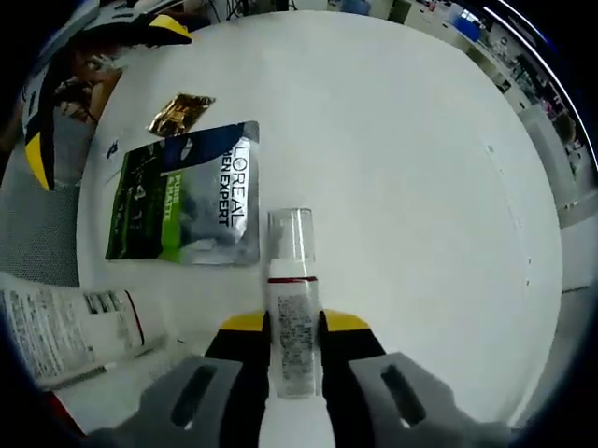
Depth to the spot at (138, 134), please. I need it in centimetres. 15.3
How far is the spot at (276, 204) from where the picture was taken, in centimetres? 13.8
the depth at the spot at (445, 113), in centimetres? 17.6
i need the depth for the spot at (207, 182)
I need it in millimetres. 137
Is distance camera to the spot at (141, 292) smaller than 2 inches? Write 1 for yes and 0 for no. 0
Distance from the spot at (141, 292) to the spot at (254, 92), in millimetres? 214
